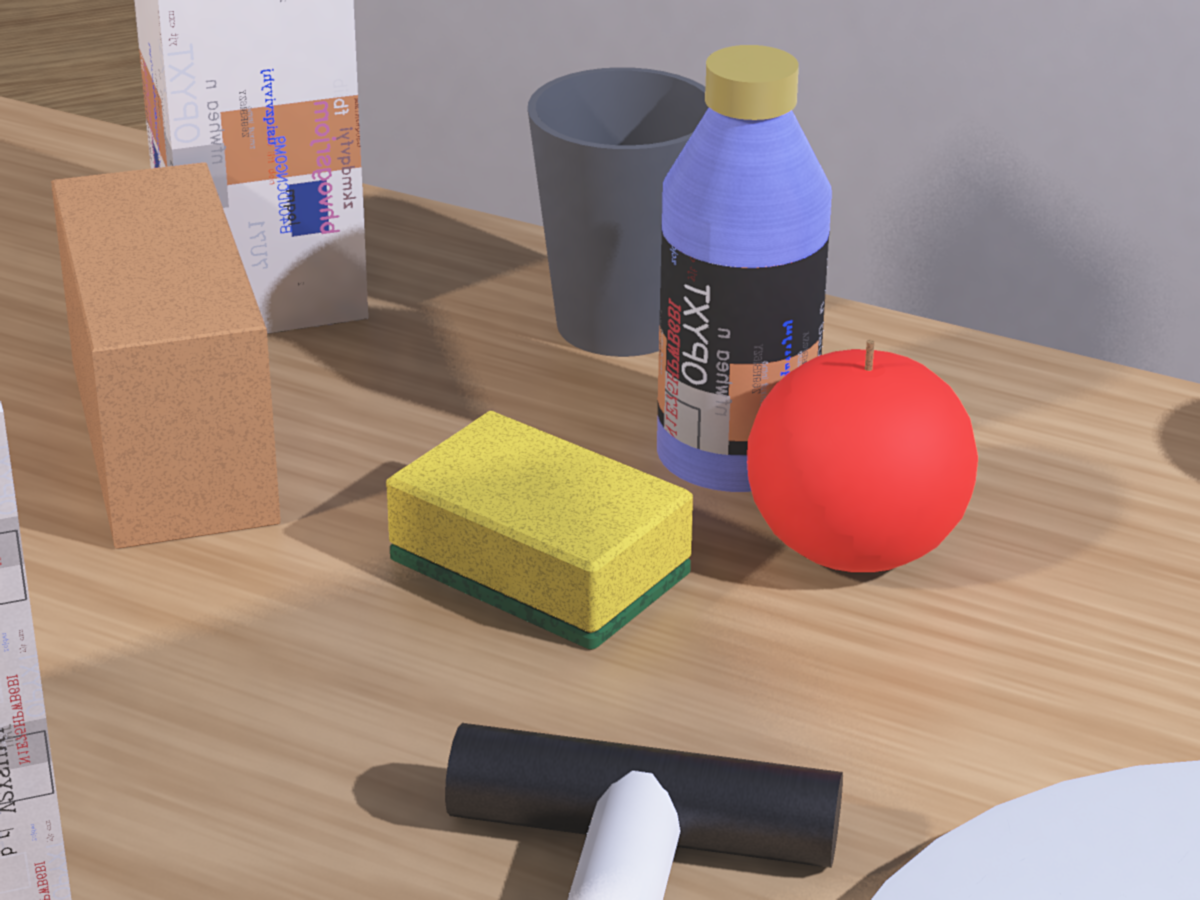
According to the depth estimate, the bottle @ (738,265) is 82.9 centimeters from the camera.
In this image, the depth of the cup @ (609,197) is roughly 90.9 centimeters.
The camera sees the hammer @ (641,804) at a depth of 69.8 centimeters.
